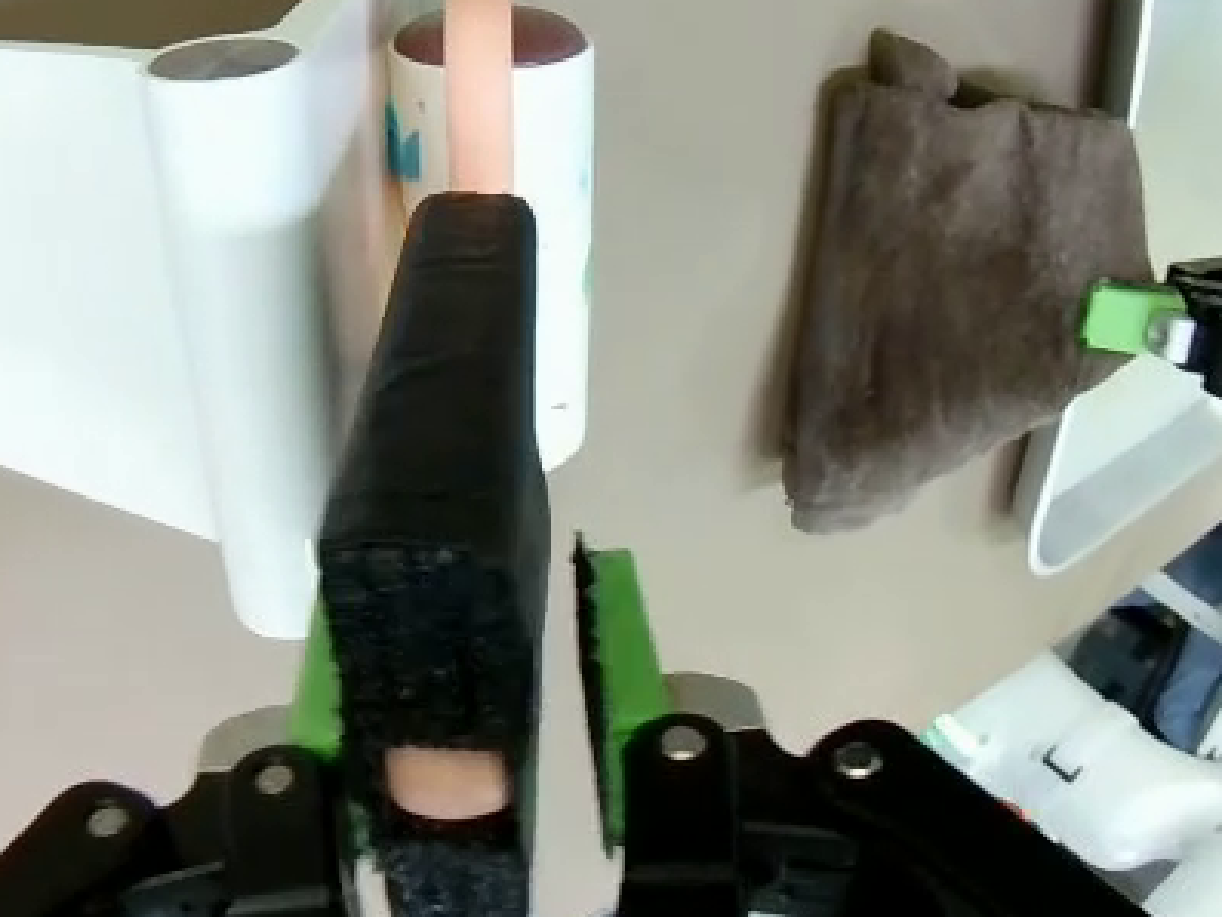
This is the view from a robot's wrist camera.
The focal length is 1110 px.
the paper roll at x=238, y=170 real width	0.9 inches
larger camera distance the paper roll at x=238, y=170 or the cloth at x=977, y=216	the cloth
